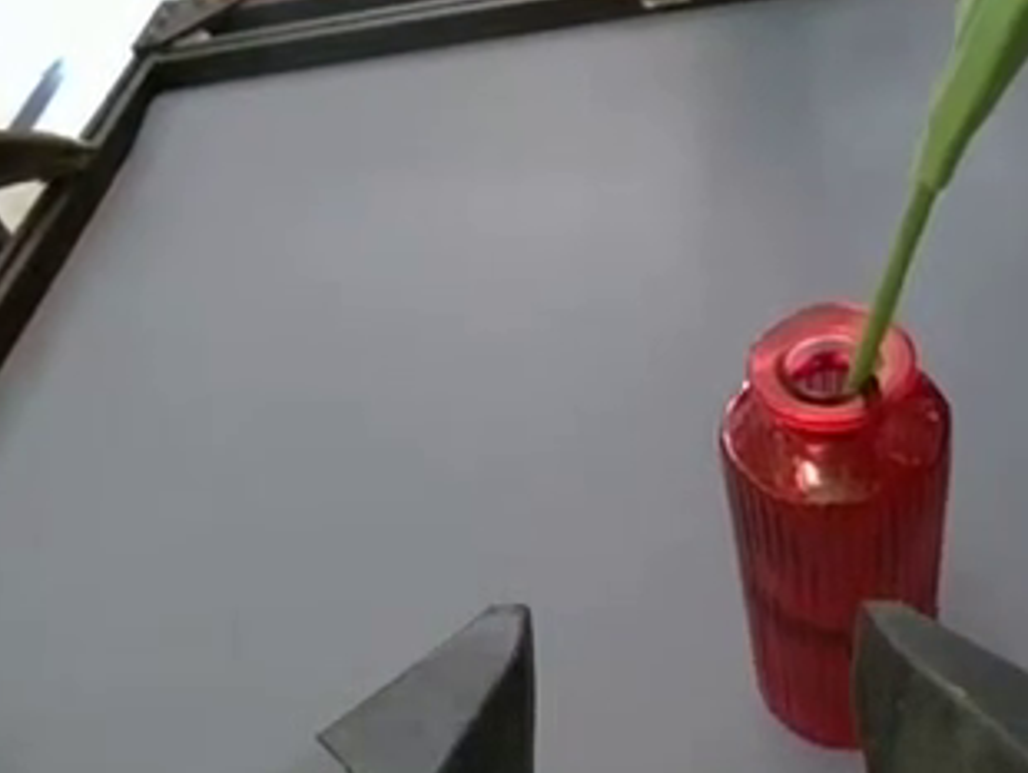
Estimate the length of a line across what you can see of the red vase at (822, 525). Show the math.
True span ≈ 4.7 cm
Opposite edges: (734, 525), (943, 525)
Apparent span = 943 - 734 = 209 px
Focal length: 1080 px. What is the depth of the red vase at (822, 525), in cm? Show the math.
Depth = focal length × true span / apparent span = 1080 × 4.7 / 209 = 24.3 cm
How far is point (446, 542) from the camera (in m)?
0.387
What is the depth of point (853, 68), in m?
0.532
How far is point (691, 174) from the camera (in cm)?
50.1
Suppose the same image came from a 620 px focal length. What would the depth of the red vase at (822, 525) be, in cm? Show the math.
Depth = focal length × true span / apparent span = 620 × 4.7 / 209 = 13.9 cm
